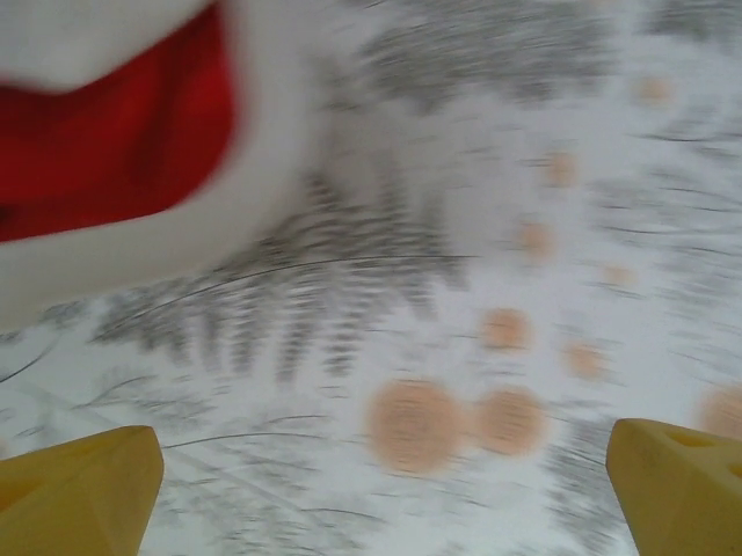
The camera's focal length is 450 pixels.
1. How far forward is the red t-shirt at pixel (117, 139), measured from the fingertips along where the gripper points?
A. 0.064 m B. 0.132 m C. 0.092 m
B
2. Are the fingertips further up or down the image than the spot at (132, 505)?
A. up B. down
A
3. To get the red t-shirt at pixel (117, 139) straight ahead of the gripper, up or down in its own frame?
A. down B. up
B
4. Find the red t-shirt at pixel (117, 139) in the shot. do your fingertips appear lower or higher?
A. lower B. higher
A
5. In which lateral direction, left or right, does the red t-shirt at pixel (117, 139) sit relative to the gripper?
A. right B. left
B
